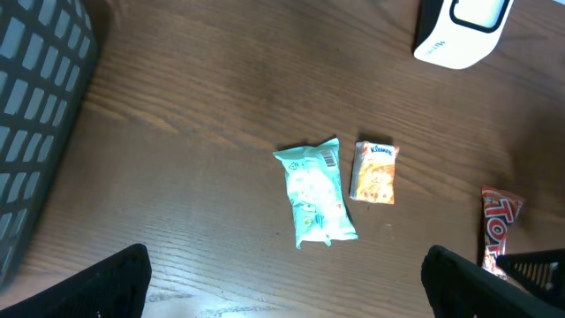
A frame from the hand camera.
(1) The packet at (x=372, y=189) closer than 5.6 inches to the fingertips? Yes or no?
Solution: no
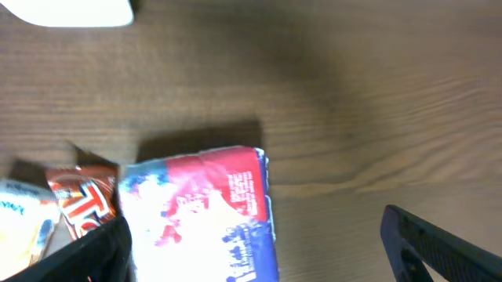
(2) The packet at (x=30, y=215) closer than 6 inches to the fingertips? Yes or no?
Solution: no
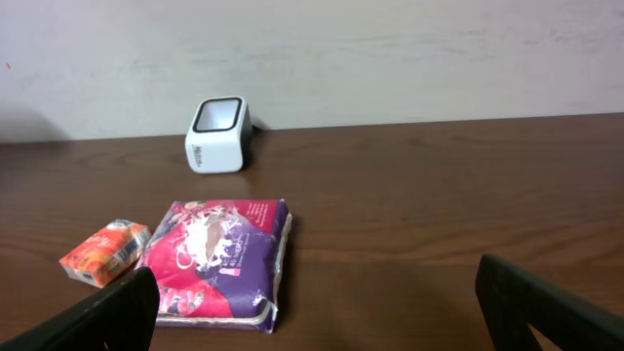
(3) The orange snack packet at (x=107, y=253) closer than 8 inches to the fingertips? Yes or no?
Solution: no
